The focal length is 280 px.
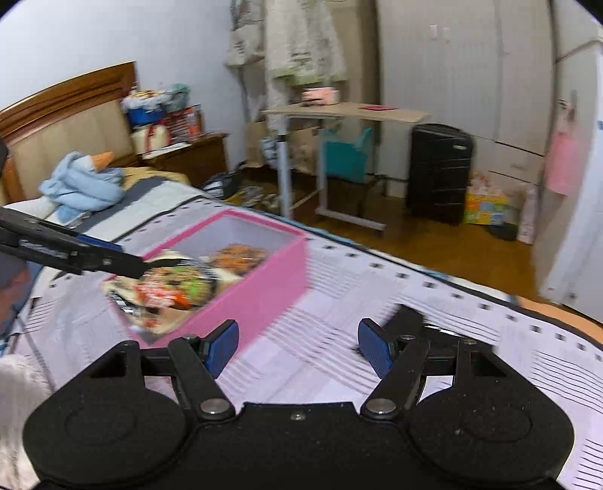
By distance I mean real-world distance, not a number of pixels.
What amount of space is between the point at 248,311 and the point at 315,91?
3.360ft

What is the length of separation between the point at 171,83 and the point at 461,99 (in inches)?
65.27

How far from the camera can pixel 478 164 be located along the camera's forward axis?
1.32 m

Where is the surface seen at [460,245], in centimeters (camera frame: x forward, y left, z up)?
(128.3, -84.7, 9.0)

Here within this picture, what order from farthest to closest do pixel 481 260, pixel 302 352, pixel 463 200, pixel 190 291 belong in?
pixel 463 200 → pixel 481 260 → pixel 302 352 → pixel 190 291

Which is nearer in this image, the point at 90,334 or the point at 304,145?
the point at 90,334

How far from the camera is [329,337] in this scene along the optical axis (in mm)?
393

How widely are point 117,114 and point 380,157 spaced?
1508mm

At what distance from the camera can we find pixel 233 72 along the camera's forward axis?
1607 millimetres

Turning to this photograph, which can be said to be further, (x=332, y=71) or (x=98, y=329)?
(x=332, y=71)

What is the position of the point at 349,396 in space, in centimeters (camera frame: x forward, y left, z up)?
(31.4, -6.5, -16.4)

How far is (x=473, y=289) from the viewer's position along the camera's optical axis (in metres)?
0.45

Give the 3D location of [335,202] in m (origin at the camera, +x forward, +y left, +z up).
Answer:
(1.563, -0.223, 0.339)

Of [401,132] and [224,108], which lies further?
[224,108]

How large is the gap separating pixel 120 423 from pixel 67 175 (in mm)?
1133

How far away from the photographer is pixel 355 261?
1.768 feet

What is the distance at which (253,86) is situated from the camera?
1.70 metres

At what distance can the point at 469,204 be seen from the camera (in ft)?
4.49

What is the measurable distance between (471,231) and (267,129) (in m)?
1.41

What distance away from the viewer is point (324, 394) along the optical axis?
32.0cm

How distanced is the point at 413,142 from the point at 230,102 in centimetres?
124.3

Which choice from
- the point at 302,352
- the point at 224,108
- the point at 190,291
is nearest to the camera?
the point at 190,291

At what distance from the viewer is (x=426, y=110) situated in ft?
4.28
